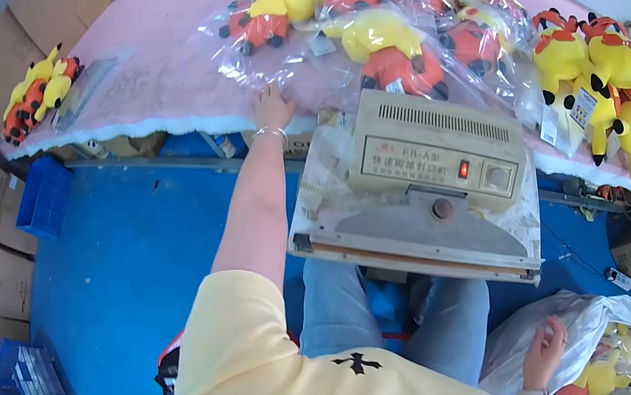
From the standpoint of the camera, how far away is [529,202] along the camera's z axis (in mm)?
457

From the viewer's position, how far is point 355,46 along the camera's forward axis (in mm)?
543

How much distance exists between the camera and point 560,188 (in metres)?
1.100

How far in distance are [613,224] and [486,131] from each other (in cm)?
139.4

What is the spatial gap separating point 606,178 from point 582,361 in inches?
21.33

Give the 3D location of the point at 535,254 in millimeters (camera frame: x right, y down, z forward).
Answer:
(421, 107, 422)

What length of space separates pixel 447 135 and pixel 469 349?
1.502 feet

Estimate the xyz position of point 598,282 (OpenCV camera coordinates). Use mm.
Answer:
(1385, 405, 835)

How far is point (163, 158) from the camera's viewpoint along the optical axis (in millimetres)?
1416

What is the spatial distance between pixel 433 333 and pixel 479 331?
0.111 meters

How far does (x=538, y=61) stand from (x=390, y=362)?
732mm

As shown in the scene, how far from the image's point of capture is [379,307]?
1.044 metres

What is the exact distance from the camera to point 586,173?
495mm

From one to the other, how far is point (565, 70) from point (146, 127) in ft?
3.713

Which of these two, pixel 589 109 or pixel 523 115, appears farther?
pixel 523 115

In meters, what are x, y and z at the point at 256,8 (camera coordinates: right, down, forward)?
(-0.162, -0.468, 0.589)

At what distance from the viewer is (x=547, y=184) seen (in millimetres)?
1066

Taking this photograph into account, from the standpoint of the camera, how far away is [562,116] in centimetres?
46.4

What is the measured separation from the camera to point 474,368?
1.540ft
